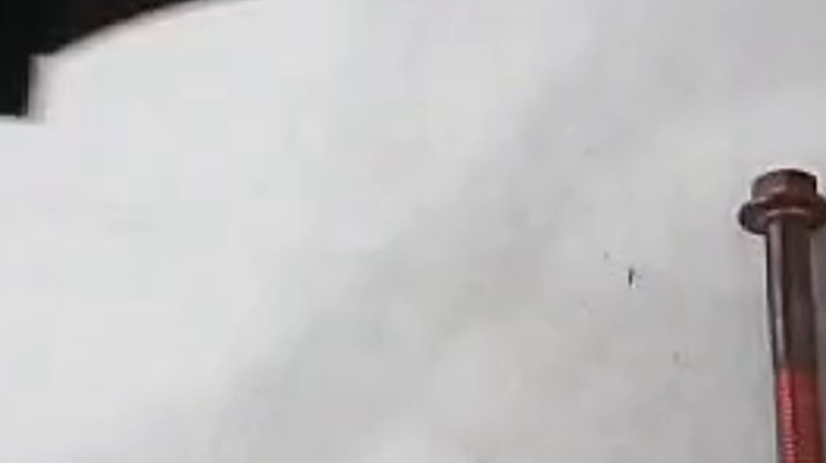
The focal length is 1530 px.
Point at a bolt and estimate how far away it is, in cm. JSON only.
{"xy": [786, 208], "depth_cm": 34.0}
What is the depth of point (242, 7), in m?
0.52
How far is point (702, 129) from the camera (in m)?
0.37
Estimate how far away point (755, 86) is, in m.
0.37
